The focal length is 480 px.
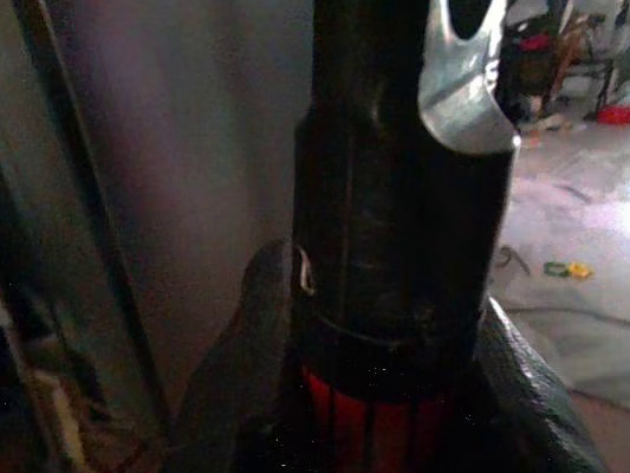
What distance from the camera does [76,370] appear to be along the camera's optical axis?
0.95m

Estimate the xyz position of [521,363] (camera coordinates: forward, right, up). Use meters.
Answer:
(0.061, 0.027, -0.016)

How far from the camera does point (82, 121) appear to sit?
0.63 meters

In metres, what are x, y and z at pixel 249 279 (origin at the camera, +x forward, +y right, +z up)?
(0.078, -0.010, -0.007)

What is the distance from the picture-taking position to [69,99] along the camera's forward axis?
0.61 meters

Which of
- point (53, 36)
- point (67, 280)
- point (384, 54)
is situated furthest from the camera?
point (67, 280)

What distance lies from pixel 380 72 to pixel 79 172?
69.0 cm

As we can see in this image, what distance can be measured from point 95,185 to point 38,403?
1.554ft

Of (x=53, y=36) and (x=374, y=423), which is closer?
(x=374, y=423)

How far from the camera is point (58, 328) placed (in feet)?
3.01

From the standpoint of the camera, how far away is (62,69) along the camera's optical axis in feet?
1.95

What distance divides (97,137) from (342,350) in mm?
678

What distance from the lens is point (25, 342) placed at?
2.939 feet

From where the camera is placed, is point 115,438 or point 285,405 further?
point 115,438

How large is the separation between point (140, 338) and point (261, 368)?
2.590 feet

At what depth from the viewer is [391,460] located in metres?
0.06

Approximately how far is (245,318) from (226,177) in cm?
82.8

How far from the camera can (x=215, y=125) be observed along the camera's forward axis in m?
0.83

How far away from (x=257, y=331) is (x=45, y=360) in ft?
3.32

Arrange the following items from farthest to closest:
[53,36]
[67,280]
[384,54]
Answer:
[67,280]
[53,36]
[384,54]

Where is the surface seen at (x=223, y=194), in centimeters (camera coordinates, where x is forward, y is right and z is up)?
(87.8, -16.4, 7.6)

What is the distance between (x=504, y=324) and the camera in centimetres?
6.7
